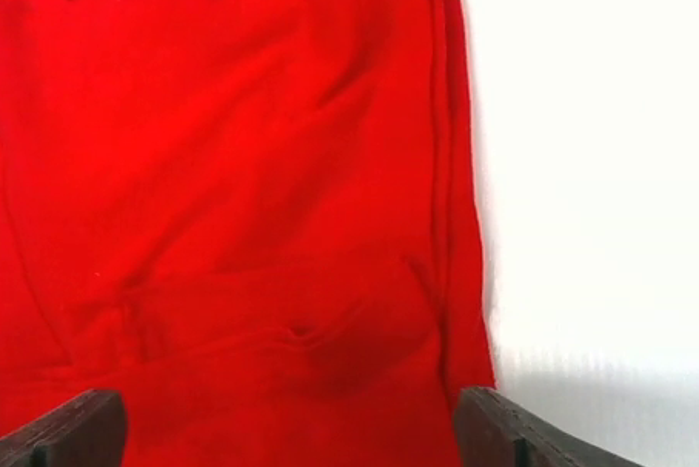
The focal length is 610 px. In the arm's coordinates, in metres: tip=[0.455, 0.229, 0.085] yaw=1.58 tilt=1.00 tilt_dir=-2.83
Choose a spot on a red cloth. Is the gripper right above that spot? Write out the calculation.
Red cloth: at (202, 153)
Going straight down, the gripper lands at: (369, 392)
Gap right in the image: about -0.063 m
Gap up in the image: about 0.090 m
Image right, in the arm's axes = (cos(yaw), sin(yaw)) = (cos(1.58), sin(1.58)) = (-0.009, 1.000)
Image up, in the arm's axes = (-sin(yaw), cos(yaw)) = (-1.000, -0.009)
Move = gap right * image right + gap up * image up = -0.063 * (-0.009, 1.000) + 0.090 * (-1.000, -0.009) = (-0.089, -0.064) m
Target = tip + move = (0.455, 0.229) + (-0.089, -0.064) = (0.366, 0.165) m
Distance to move = sqrt((-0.089)^2 + (-0.064)^2) = 0.110 m
Lined up (within 0.02 m)? 0.110 >= 0.02, so no
